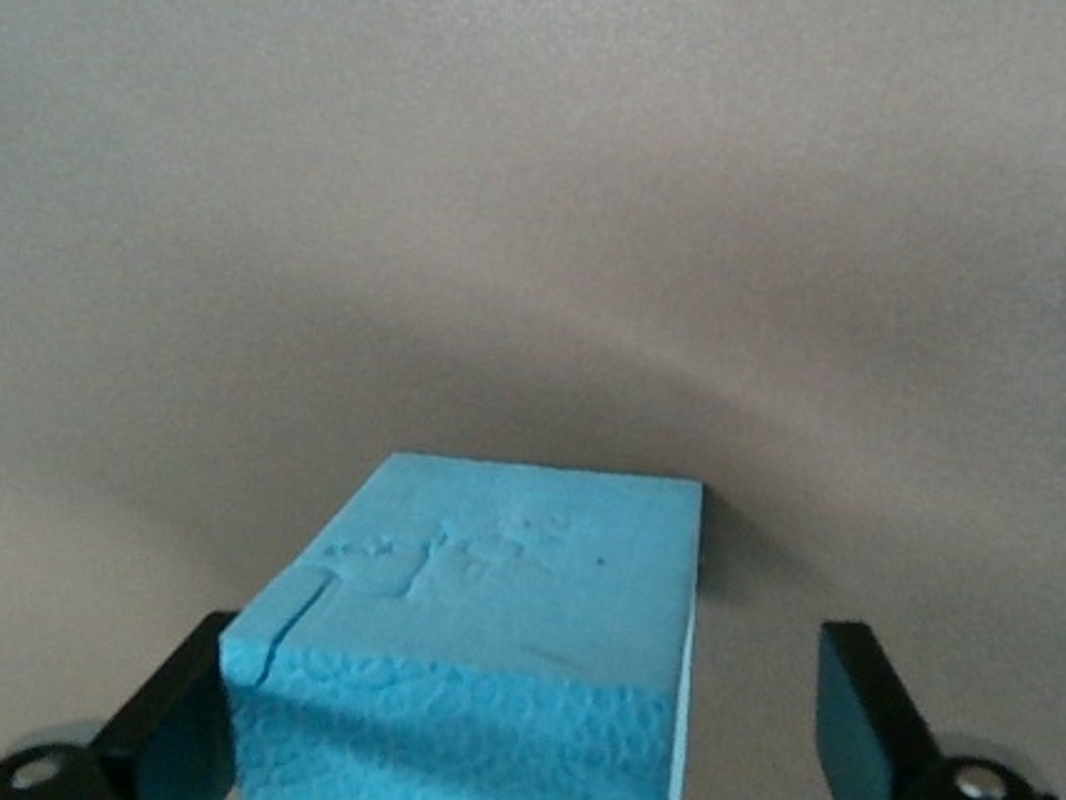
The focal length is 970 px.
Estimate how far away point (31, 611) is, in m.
0.20
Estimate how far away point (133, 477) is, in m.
0.19
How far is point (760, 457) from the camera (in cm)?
17.1
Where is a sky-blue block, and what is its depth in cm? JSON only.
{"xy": [457, 681], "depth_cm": 11.8}
